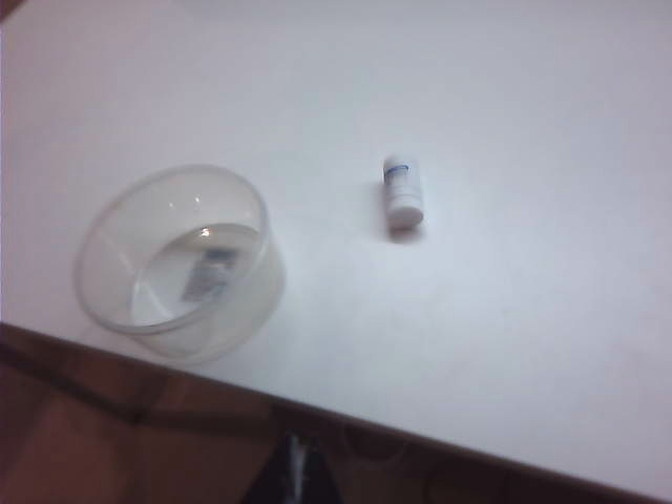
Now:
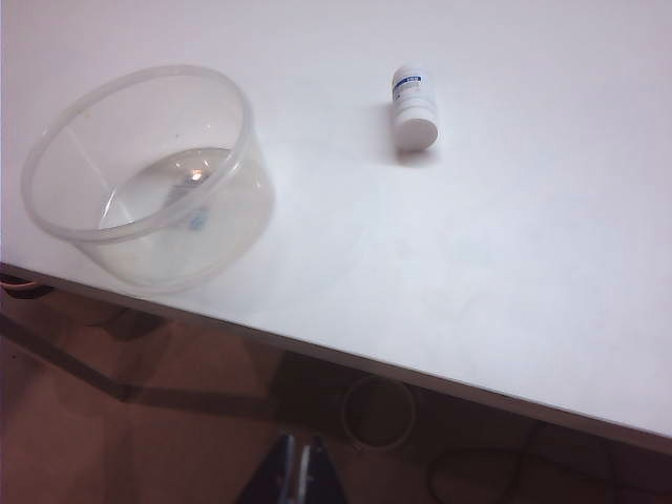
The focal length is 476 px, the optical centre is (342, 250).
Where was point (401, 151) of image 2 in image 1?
[393, 229]
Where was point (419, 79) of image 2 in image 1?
[407, 168]
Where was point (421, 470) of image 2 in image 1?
[419, 483]
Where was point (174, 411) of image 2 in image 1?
[182, 433]
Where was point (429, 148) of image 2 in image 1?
[418, 227]
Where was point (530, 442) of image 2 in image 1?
hidden
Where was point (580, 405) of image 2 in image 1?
[544, 459]
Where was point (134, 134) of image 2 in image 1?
[159, 215]
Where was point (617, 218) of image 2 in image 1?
[574, 293]
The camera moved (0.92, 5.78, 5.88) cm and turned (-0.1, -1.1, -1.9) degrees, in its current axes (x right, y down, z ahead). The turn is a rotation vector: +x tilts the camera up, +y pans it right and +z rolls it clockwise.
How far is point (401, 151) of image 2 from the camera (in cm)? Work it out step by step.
Match in image 1: (393, 229)
Lens distortion: small
With the camera's turn undone = (393, 229) rotated by (0.1, 1.1, 1.9) degrees = (403, 230)
Disparity in y = 230 - 151 = 79 px
Pixels from centre = 230 - 250 = -20 px
Depth = (focal length * move down - pixels from centre * move ahead) / disparity = (476 * 5.78 - (-20) * 5.88) / 79 = (2751.28 - (-117.6)) / 79 = 2868.88 / 79 = 36.3 cm
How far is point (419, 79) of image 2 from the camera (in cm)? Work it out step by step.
Match in image 1: (407, 168)
Lens distortion: small
With the camera's turn undone = (407, 168) rotated by (0.1, 1.1, 1.9) degrees = (419, 169)
Disparity in y = 169 - 79 = 90 px
Pixels from centre = 169 - 250 = -81 px
Depth = (focal length * move down - pixels from centre * move ahead) / disparity = (476 * 5.78 - (-81) * 5.88) / 90 = (2751.28 - (-476.28)) / 90 = 3227.56 / 90 = 35.9 cm
